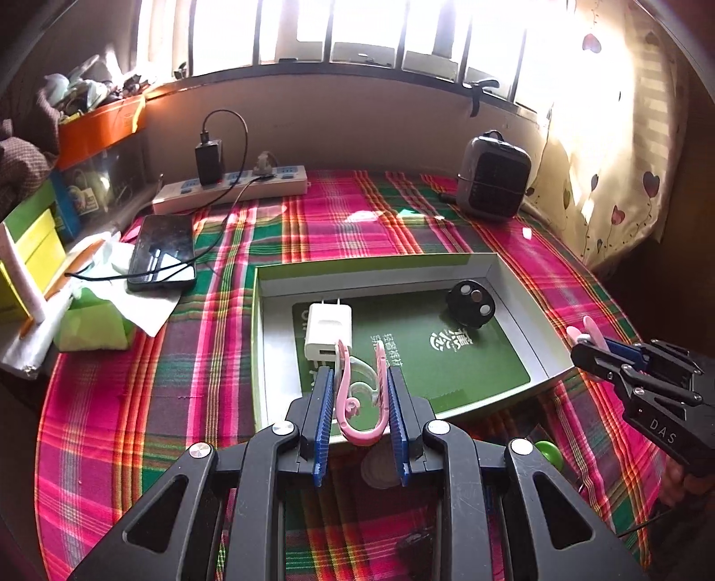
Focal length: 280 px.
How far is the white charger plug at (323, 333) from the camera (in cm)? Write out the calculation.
Actual size ≈ 3.2 cm
Endpoints: (305, 333), (351, 333)
Size in the image = 351 - 305 = 46 px
Depth = focal length × actual size / size in the image = 280 × 3.2 / 46 = 19.5 cm
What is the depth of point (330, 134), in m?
0.465
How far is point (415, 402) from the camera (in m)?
0.090
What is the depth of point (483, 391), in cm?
18.8
